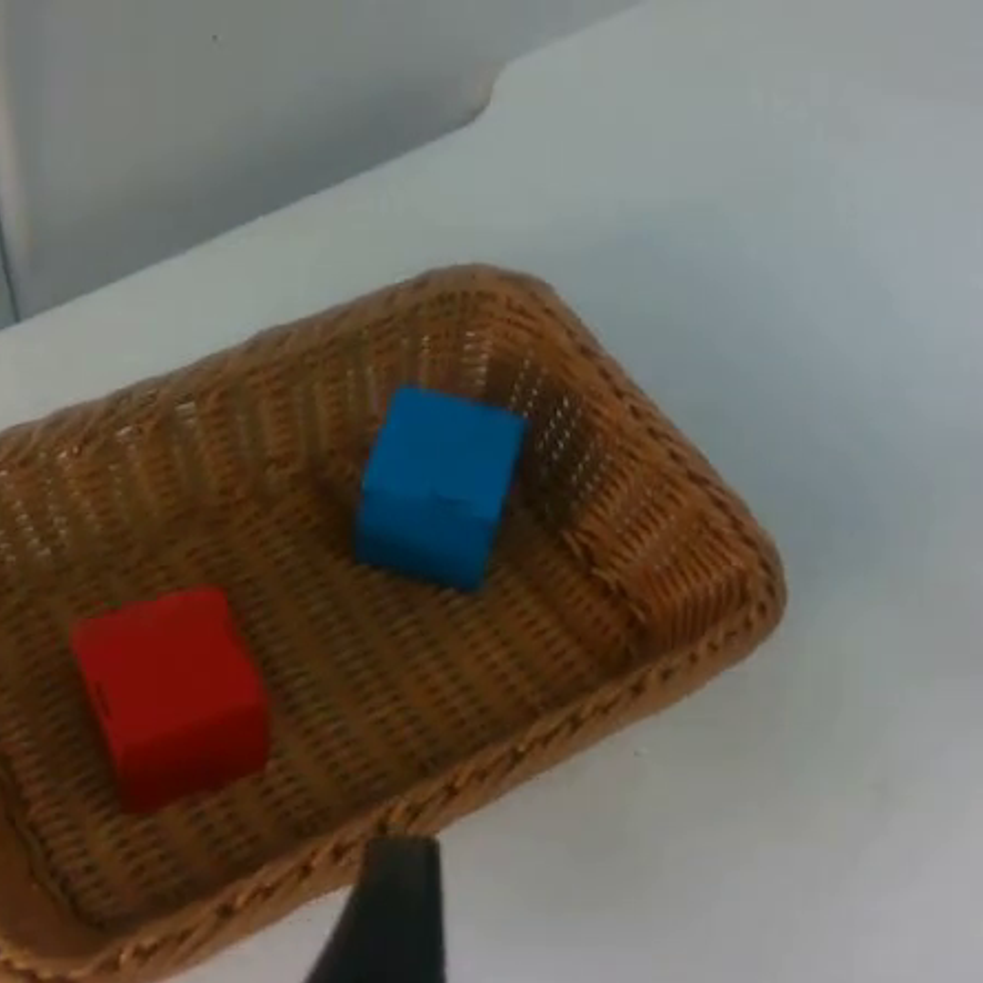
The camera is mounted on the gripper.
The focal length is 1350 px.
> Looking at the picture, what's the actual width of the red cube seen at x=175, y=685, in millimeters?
50 mm
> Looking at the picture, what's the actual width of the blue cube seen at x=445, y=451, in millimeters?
49 mm
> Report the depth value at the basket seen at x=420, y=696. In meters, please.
0.485 m
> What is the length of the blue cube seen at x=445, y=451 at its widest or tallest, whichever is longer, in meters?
0.068 m
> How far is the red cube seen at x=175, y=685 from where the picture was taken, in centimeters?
42.0 cm
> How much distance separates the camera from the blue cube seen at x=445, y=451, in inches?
18.9 in
